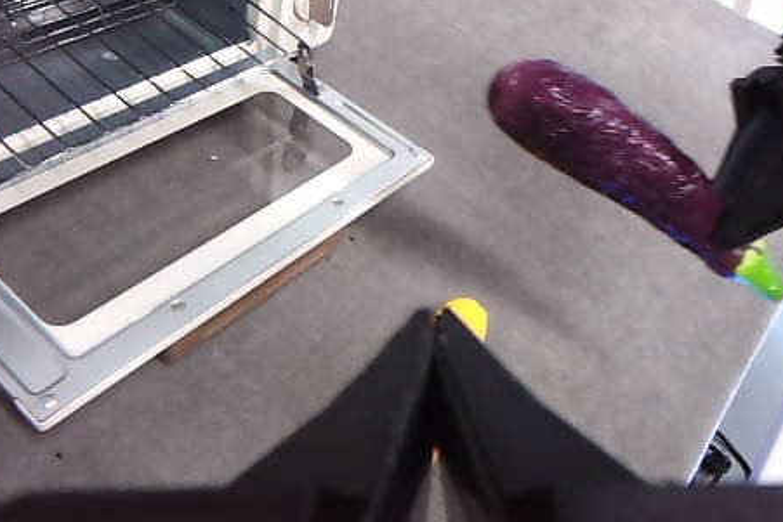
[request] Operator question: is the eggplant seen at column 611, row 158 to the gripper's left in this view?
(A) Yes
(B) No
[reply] (B)
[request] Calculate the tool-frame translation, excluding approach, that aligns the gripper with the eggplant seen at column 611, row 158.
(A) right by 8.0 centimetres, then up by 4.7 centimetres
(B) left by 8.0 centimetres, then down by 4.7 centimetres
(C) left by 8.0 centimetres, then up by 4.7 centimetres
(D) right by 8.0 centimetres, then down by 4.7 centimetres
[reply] (D)
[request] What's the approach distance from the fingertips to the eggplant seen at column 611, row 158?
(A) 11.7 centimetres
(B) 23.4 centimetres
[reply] (B)
